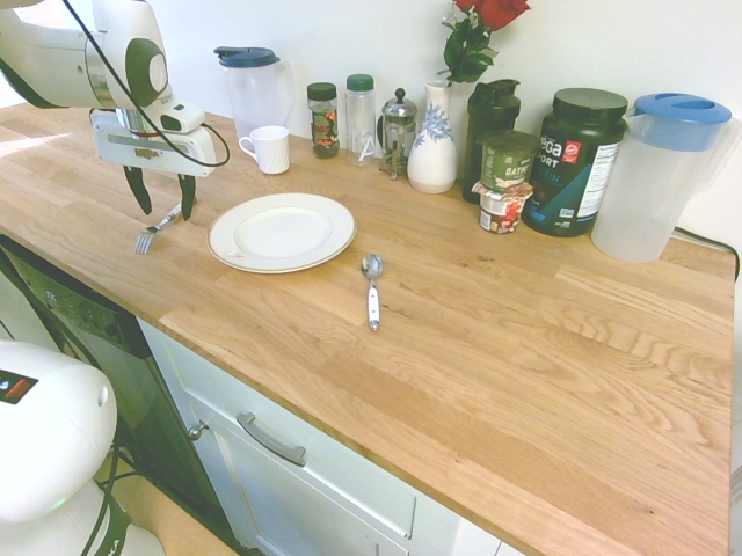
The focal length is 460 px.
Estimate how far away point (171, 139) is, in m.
0.73
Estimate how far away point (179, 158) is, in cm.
75.3
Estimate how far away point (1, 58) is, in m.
0.53
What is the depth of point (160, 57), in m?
0.64
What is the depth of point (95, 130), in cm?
75.1
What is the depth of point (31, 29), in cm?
55.9
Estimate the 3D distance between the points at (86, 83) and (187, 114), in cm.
15.7
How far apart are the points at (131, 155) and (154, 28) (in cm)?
20.9
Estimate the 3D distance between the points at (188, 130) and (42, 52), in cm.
19.7
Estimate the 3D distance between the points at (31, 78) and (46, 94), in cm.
2.4
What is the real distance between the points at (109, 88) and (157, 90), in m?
0.06
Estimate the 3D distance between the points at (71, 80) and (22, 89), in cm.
6.3
